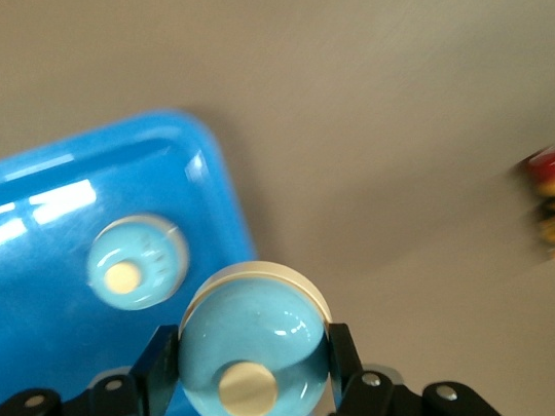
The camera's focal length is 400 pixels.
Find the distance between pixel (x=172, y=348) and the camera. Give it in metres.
0.146

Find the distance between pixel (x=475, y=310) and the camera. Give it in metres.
0.304

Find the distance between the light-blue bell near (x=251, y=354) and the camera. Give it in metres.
0.138

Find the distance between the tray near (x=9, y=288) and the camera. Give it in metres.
0.279

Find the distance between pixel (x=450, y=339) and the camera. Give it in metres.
0.308

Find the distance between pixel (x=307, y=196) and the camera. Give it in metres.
0.283

